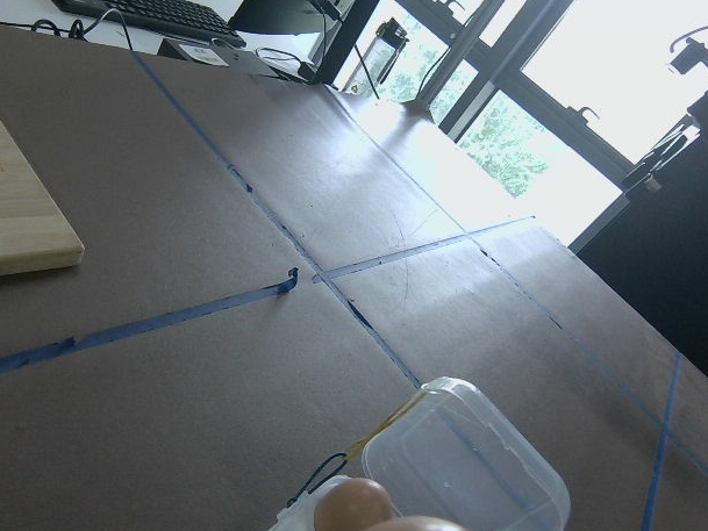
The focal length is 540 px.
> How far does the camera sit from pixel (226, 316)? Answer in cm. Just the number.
43.6
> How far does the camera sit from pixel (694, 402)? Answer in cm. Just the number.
94.4
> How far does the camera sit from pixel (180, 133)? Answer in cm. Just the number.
61.0
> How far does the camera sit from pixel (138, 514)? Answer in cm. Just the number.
28.8
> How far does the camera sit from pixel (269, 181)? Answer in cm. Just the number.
64.4
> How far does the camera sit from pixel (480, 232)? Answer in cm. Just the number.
95.2
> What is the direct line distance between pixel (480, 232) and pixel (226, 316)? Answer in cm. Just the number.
61.8
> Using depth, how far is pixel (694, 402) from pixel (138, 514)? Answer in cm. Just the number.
97.4
